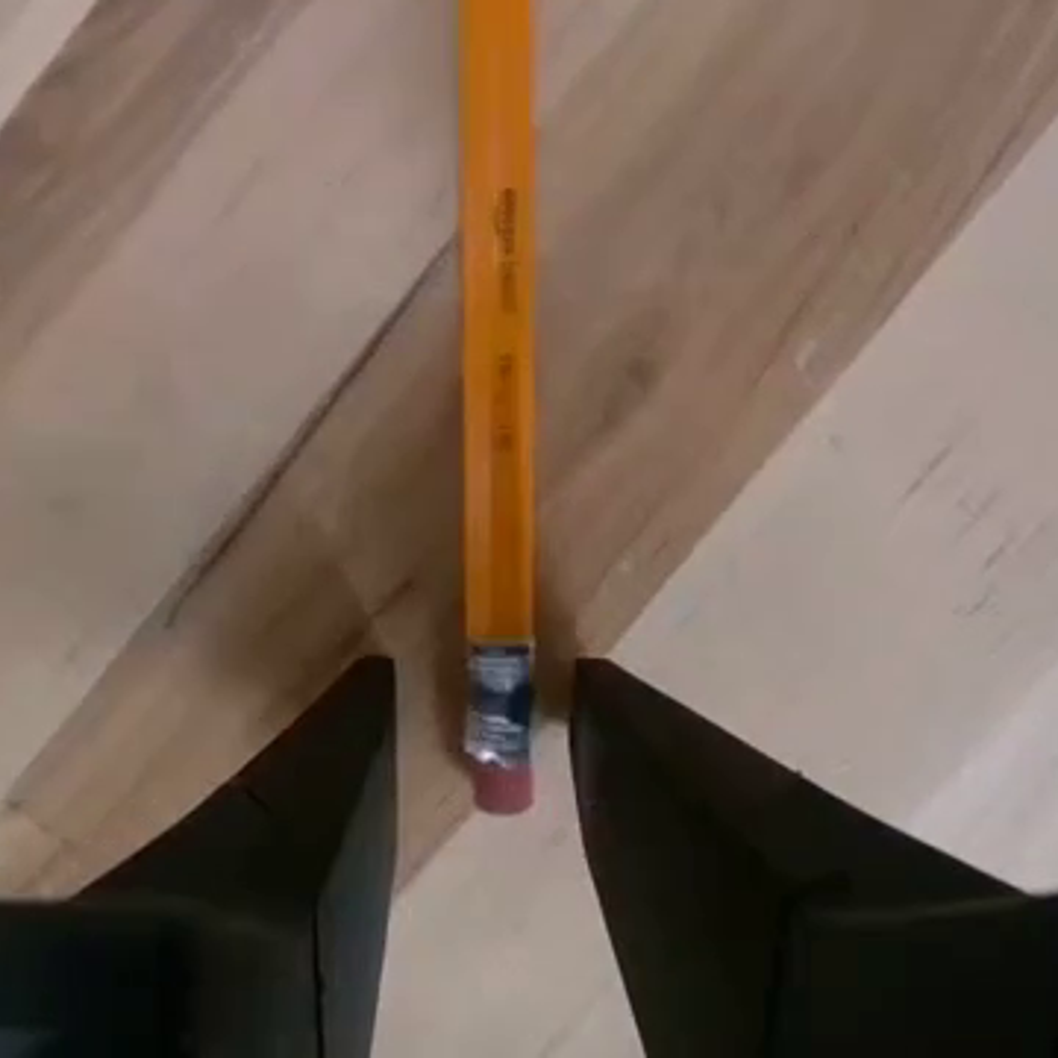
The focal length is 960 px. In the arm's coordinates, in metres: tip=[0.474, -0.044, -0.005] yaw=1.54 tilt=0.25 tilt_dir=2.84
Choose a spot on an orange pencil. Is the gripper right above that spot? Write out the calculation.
Orange pencil: at (509, 201)
Spot straight below the gripper: (496, 697)
Offset right in the picture ≈ -0.001 m
Offset up in the picture ≈ 0.052 m
Picture right, in the arm's axes = (cos(yaw), sin(yaw)) = (cos(1.54), sin(1.54)) = (0.031, 1.000)
Picture up, in the arm's axes = (-sin(yaw), cos(yaw)) = (-1.000, 0.031)
Move = offset right × picture right + offset up × picture up = -0.001 × (0.031, 1.000) + 0.052 × (-1.000, 0.031) = (-0.052, 0.001) m
Target = tip + move = (0.474, -0.044) + (-0.052, 0.001) = (0.422, -0.043) m
Length of the move = √((-0.052)² + 0.001²) = 0.052 m
Lined up (within 0.02 m)? 0.052 ≥ 0.02, so no
